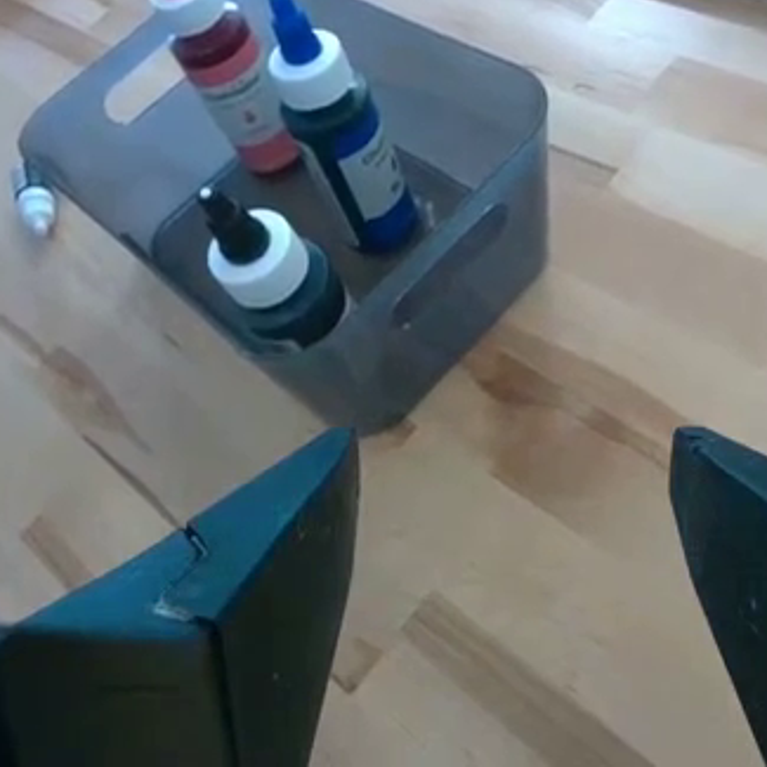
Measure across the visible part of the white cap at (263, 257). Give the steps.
Actual span ≈ 2.6 cm
Edge pixels: (225, 288), (293, 234)
Apparent span = √((293 - 225)² + (288 - 234)²) = 87 px
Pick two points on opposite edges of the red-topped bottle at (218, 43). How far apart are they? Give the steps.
Actual span ≈ 3.2 cm
Edge pixels: (183, 65), (248, 26)
Apparent span = √((248 - 183)² + (65 - 26)²) = 76 px
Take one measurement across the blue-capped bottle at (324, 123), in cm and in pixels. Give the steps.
Actual span ≈ 3.1 cm
Edge pixels: (295, 138), (371, 100)
Apparent span = √((371 - 295)² + (138 - 100)²) = 85 px
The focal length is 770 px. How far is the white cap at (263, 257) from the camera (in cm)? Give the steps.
Depth = focal length × actual span / apparent span = 770 × 2.6 / 87 = 23.0 cm
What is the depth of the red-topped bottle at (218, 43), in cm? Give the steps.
Depth = focal length × actual span / apparent span = 770 × 3.2 / 76 = 32.4 cm
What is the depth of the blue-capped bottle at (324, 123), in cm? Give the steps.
Depth = focal length × actual span / apparent span = 770 × 3.1 / 85 = 28.1 cm
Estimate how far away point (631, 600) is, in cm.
24.9
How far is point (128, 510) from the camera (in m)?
0.309
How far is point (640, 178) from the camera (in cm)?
33.7
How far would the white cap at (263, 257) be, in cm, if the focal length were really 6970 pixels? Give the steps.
Depth = focal length × actual span / apparent span = 6970 × 2.6 / 87 = 208.3 cm
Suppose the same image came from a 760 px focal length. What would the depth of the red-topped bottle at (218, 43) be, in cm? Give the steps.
Depth = focal length × actual span / apparent span = 760 × 3.2 / 76 = 32.0 cm
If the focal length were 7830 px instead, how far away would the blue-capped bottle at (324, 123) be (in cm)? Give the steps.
Depth = focal length × actual span / apparent span = 7830 × 3.1 / 85 = 285.6 cm
